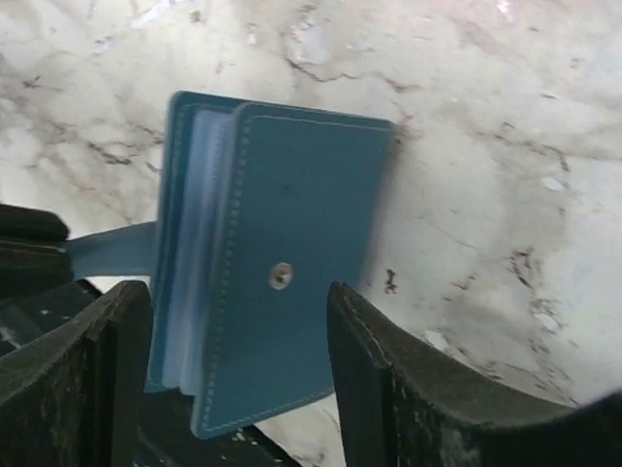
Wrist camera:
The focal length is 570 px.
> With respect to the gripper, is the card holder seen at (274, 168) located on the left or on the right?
right
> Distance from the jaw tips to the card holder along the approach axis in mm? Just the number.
38
